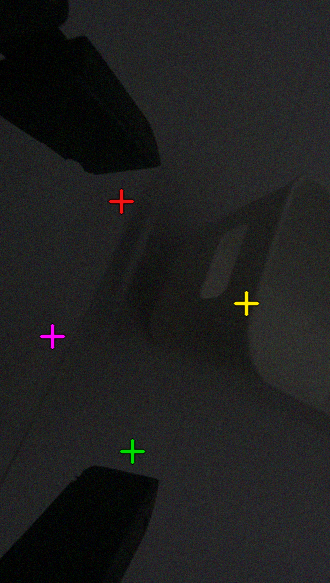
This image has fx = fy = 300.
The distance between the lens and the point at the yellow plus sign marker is 4.5 in.
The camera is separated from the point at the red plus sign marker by 7.5 in.
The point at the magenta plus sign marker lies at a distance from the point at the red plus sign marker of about 3.7 in.
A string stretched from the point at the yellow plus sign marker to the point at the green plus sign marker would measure 5.1 in.
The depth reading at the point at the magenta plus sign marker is 6.5 in.
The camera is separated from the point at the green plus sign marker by 7.3 in.
